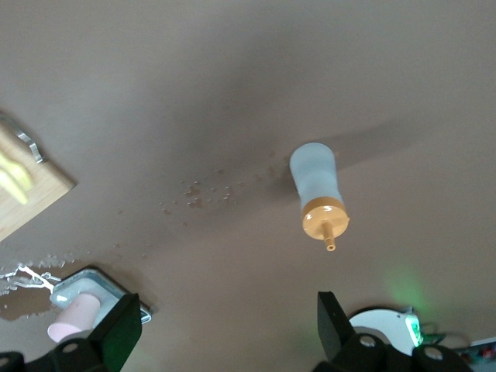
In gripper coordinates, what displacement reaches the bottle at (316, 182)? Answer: right: 100 millimetres; up: 39 millimetres; forward: 232 millimetres
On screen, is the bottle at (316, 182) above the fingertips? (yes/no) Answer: yes
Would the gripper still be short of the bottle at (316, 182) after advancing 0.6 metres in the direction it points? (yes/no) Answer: no
